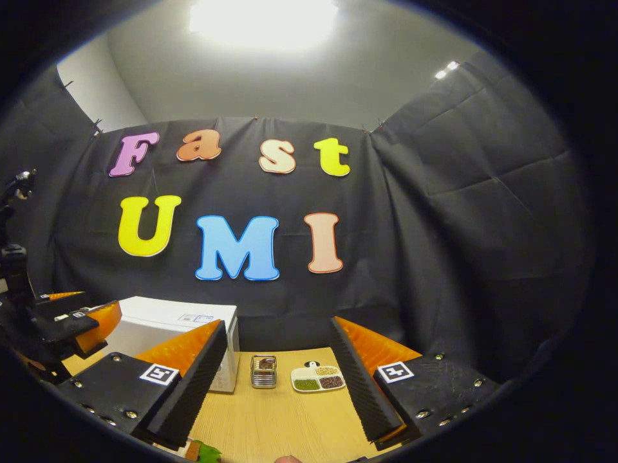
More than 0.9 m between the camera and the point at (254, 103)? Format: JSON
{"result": true}
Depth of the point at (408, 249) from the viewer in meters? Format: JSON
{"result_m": 0.850}
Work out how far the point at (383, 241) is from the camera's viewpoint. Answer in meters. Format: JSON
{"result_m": 0.941}
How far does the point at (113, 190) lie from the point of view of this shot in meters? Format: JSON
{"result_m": 0.662}
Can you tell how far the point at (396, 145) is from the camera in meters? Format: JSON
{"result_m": 0.985}
